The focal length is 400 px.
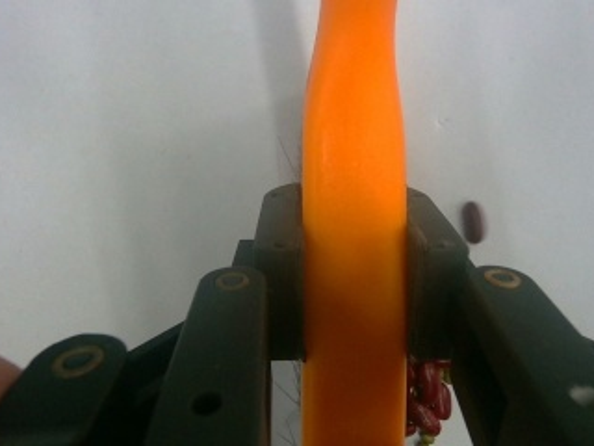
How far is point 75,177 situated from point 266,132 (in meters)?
0.075

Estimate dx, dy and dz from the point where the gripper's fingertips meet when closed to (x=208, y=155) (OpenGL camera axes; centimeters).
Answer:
(-4.6, 3.2, -4.1)

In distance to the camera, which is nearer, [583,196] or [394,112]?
[394,112]

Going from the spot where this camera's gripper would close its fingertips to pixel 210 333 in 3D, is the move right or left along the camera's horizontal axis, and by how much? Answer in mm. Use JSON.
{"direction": "left", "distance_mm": 26}

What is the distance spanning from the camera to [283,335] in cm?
7.4

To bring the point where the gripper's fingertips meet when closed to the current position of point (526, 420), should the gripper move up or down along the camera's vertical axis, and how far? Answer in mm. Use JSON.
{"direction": "down", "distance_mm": 18}

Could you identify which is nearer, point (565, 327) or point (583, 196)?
point (565, 327)

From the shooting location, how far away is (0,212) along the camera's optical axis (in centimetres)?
15.8

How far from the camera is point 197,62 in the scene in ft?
0.504

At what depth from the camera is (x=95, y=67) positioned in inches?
6.15

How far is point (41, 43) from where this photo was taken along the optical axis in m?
0.157

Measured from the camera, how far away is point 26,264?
0.158 m

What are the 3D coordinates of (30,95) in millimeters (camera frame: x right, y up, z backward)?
(-102, 49, -158)

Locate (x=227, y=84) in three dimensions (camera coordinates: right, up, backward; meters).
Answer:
(-0.026, 0.052, -0.153)

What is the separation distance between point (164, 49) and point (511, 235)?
14.7cm

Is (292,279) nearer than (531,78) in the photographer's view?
Yes

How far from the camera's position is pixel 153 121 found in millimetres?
155

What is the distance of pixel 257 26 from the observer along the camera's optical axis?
15.2 cm

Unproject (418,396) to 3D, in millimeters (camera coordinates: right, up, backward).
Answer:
(44, -62, -143)

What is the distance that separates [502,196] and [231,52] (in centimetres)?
11.4

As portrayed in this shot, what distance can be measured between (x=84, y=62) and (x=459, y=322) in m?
0.160

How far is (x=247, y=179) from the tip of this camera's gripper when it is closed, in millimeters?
56

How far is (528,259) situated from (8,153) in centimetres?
20.0

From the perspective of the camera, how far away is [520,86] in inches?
5.71

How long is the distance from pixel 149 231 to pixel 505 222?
133 millimetres
